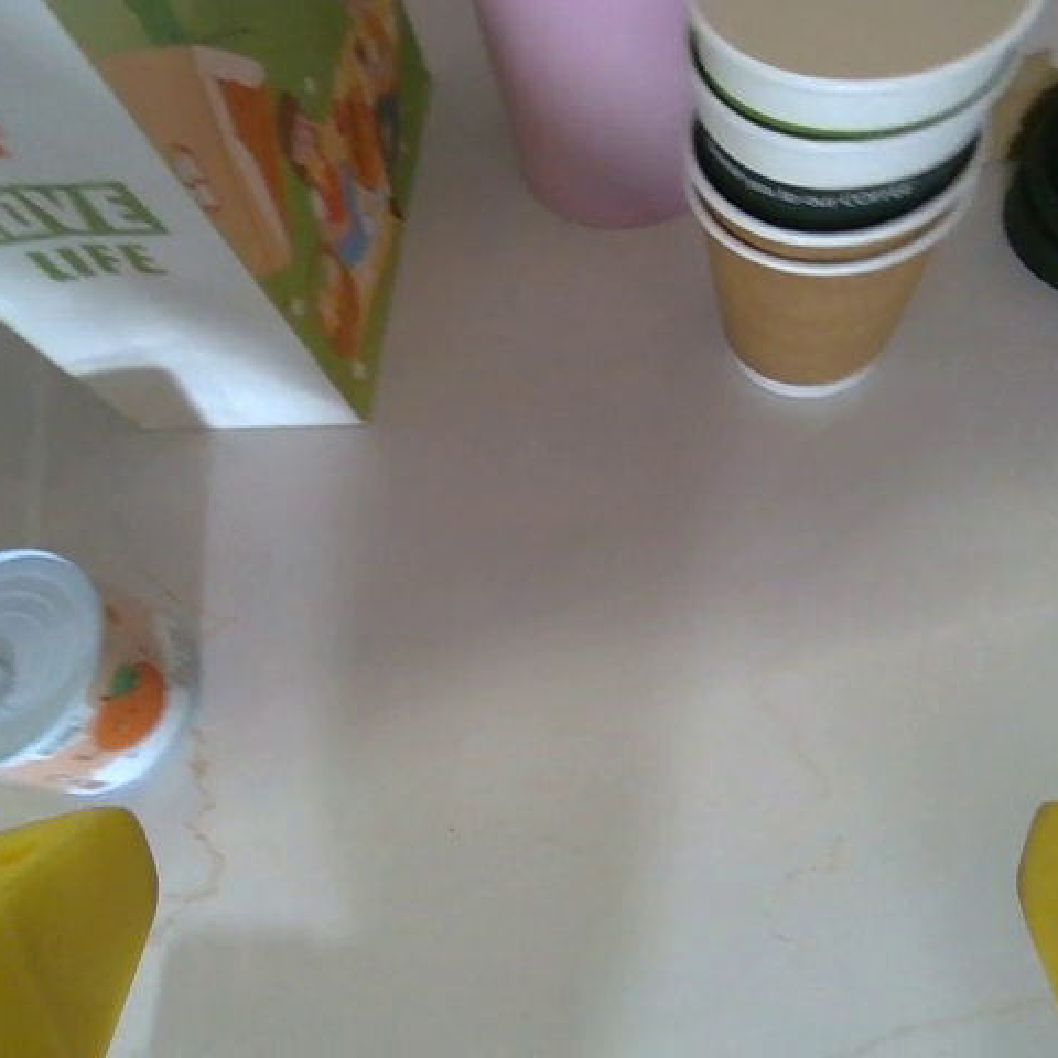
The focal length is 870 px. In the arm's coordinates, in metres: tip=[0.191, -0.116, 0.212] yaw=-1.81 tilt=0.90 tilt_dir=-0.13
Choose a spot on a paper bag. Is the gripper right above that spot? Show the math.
Paper bag: pixel (195, 199)
Spot straight below the gripper: (669, 907)
Gap right in the image ≈ -0.122 m
Gap up in the image ≈ 0.186 m
Image right, in the arm's axes = (cos(yaw), sin(yaw)) = (cos(-1.81), sin(-1.81)) = (-0.237, -0.972)
Image up, in the arm's axes = (-sin(yaw), cos(yaw)) = (0.972, -0.237)
Move = gap right × image right + gap up × image up = -0.122 × (-0.237, -0.972) + 0.186 × (0.972, -0.237) = (0.210, 0.075) m
Target = tip + move = (0.191, -0.116) + (0.210, 0.075) = (0.401, -0.041) m
Length of the move = √(0.210² + 0.075²) = 0.223 m
Lined up (within 0.02 m)? 0.223 ≥ 0.02, so no
